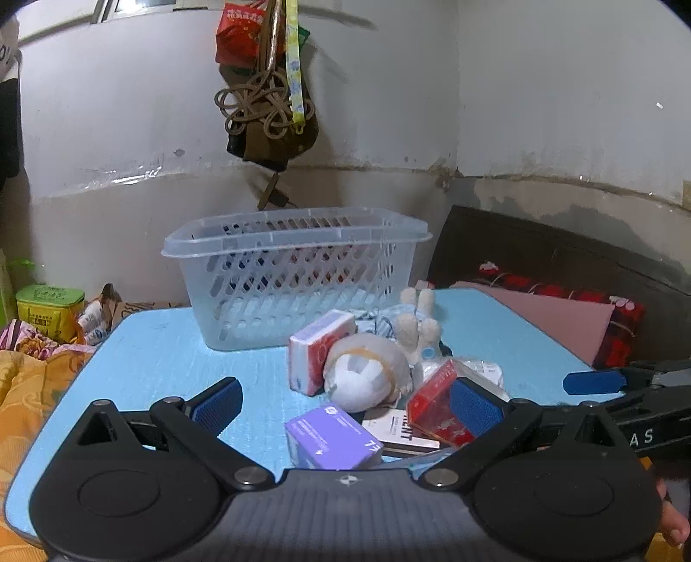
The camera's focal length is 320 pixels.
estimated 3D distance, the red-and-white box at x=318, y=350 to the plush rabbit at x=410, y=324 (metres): 0.085
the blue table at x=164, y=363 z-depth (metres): 0.312
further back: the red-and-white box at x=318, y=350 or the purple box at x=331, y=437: red-and-white box
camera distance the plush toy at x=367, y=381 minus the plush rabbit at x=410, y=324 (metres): -0.062
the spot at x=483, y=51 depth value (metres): 1.048
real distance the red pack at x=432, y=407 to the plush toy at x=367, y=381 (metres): 0.049
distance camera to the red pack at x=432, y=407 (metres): 0.193
